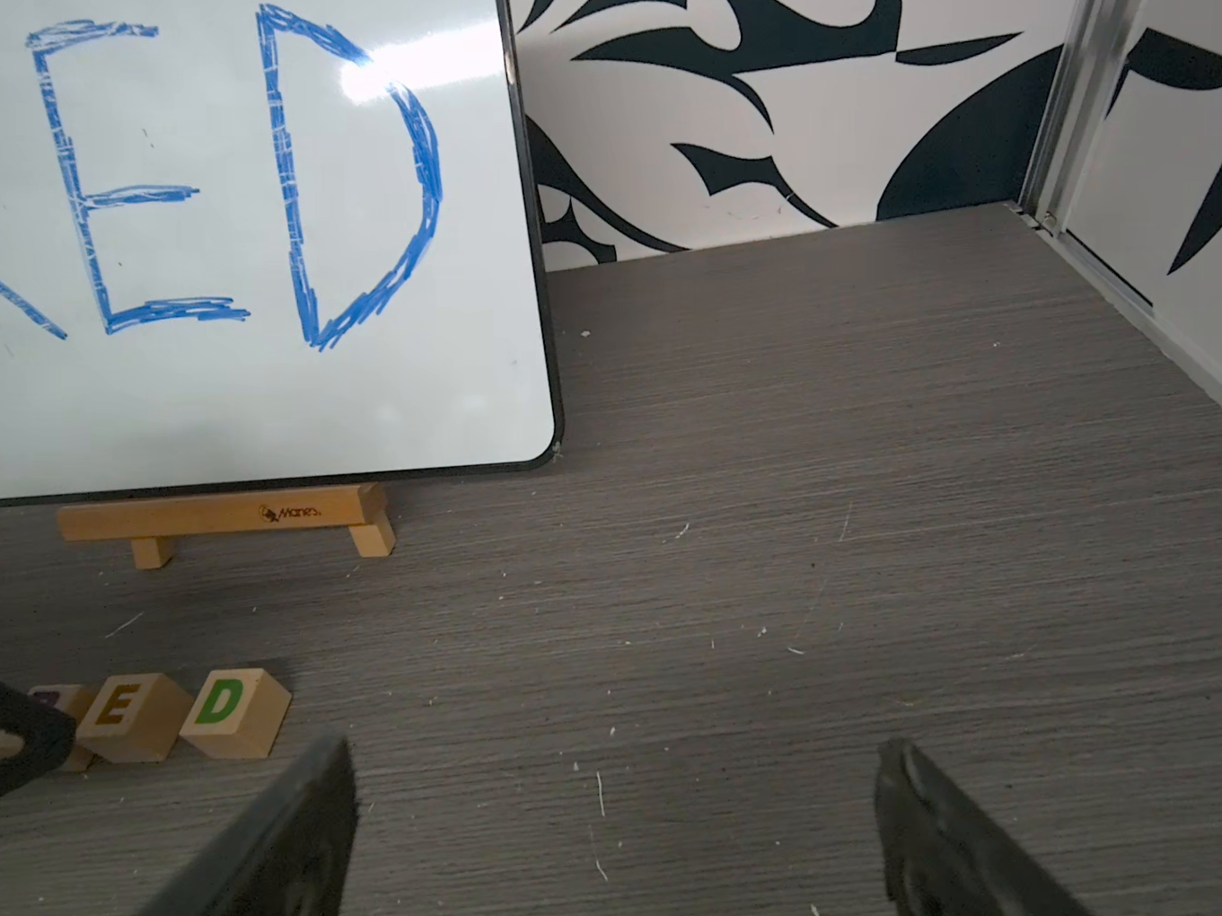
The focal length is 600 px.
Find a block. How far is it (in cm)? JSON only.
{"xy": [237, 713], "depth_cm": 29.3}
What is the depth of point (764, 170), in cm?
56.4
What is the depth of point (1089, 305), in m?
0.443
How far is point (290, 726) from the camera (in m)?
0.312
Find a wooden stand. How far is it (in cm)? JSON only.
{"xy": [147, 522], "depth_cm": 36.1}
